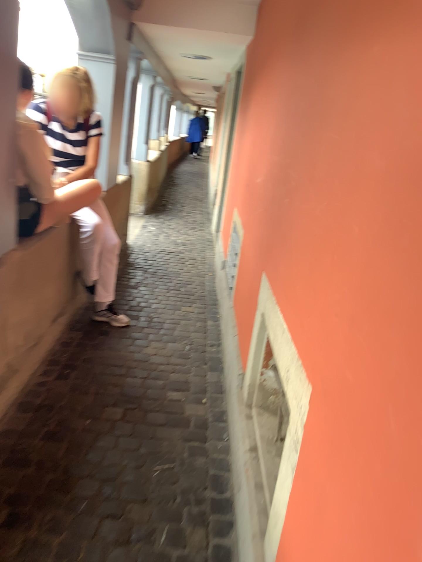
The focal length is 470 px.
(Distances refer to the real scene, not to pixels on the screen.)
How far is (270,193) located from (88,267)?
1556mm

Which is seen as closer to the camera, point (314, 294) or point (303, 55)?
point (314, 294)

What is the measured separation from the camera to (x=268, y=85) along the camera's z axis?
228 centimetres

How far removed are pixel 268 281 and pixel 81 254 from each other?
5.30 ft

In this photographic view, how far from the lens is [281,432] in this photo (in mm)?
1524

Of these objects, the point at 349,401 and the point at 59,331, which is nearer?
the point at 349,401

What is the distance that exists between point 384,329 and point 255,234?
1.74 metres

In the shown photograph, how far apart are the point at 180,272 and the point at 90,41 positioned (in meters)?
2.01

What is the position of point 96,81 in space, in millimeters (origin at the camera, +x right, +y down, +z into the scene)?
(-833, -1423, 3422)

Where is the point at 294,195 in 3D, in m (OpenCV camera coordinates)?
(0.26, -0.24, 1.42)

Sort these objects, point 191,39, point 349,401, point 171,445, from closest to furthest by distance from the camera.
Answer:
point 349,401, point 171,445, point 191,39

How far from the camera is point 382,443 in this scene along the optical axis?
638 mm

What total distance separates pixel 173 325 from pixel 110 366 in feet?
2.33

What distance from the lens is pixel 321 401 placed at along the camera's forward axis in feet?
2.99

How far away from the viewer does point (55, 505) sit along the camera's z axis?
1.60 metres

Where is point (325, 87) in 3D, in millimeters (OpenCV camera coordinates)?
(295, -480, 1195)

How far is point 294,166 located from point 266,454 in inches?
37.8

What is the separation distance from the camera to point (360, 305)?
0.78 metres

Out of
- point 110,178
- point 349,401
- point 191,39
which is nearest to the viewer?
point 349,401

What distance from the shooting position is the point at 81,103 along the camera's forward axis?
2.67 metres

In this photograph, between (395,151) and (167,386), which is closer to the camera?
(395,151)

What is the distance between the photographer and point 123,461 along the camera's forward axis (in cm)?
185

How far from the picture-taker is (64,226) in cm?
257
